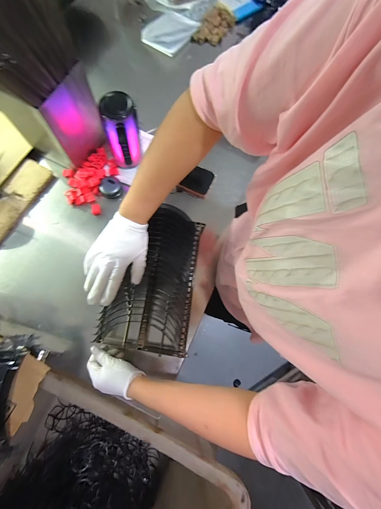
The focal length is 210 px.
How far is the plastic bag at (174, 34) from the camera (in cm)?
74.3
